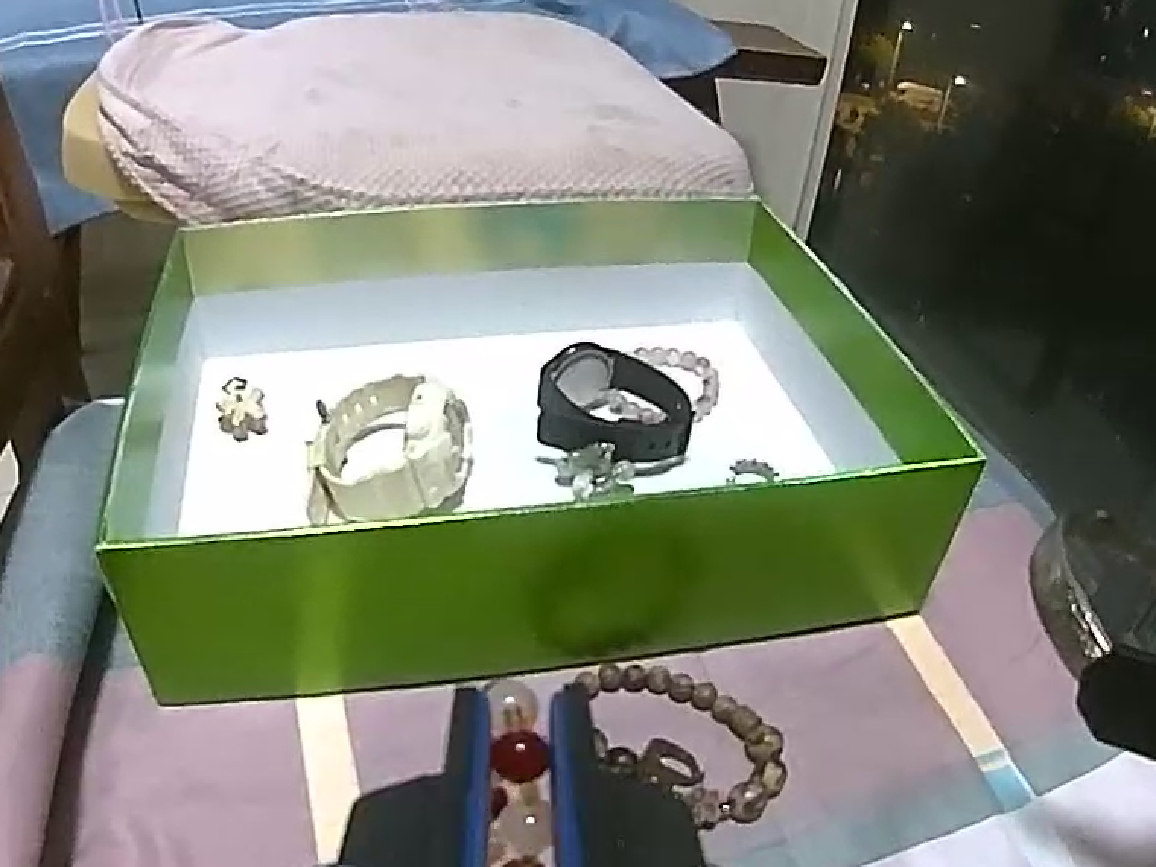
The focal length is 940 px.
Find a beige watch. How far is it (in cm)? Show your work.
Position in the image: (416, 405)
Endpoints: (309, 450), (469, 450)
Apparent size = 469 - 309 = 160 px
True size: about 6.2 cm
Depth = focal length * true size / apparent size = 940 * 6.2 / 160 = 36.4 cm
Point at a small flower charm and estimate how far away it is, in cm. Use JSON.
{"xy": [238, 405], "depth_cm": 38.3}
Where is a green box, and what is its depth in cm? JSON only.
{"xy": [449, 597], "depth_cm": 26.9}
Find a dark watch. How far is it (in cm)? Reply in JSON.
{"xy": [584, 377], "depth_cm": 39.6}
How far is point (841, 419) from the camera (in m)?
0.37
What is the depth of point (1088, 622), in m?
0.15
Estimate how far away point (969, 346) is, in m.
1.07
